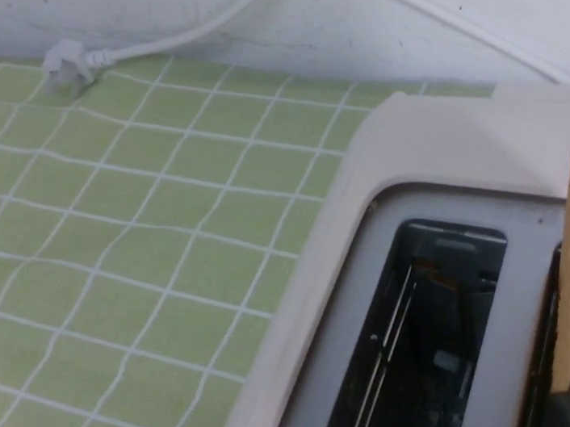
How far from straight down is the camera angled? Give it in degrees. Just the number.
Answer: 45
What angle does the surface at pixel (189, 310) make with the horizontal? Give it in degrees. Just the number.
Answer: 0
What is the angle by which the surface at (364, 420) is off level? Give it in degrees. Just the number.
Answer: 62
